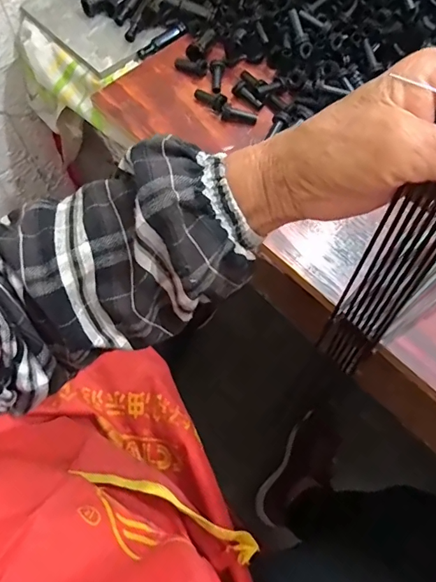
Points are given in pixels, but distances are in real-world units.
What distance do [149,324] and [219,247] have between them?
65 millimetres

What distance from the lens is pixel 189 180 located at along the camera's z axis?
232mm

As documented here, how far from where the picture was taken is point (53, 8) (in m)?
0.55

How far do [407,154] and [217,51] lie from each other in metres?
0.40

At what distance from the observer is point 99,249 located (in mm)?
244

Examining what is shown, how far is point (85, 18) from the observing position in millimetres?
546

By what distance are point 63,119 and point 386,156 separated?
0.55 meters

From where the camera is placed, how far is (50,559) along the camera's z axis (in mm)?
202

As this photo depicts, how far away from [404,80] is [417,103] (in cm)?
1.2

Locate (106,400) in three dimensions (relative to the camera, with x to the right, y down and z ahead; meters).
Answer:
(-0.137, 0.125, 0.544)

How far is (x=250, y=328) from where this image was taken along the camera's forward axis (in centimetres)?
118.8

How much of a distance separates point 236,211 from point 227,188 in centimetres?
1.3

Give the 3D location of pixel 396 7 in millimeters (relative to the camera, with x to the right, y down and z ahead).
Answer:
(188, -305, 458)

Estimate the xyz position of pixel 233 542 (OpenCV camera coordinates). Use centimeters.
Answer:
(0.9, 18.5, 36.6)

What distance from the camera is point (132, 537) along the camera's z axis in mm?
249

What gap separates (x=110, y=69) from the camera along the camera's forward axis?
51.4 centimetres

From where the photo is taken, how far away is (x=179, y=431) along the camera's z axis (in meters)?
0.48

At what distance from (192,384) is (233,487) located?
0.25 metres
